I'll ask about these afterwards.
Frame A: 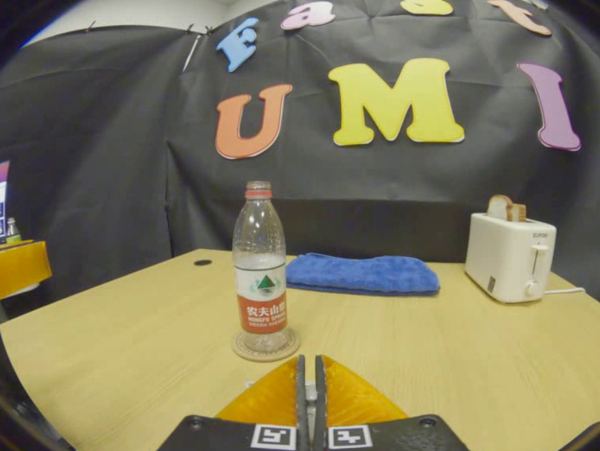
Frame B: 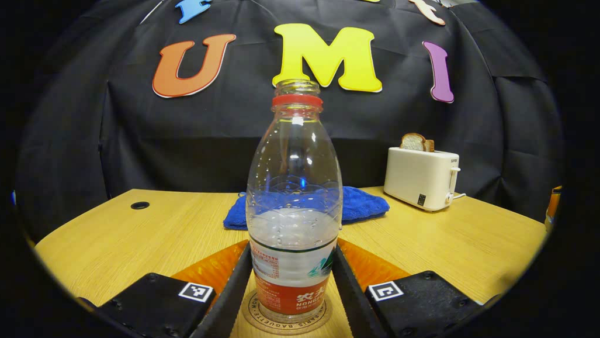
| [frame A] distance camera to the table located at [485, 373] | 17.8 cm |
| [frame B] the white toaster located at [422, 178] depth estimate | 36.5 cm |
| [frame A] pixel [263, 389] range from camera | 9.5 cm |
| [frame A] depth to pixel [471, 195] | 51.2 cm |
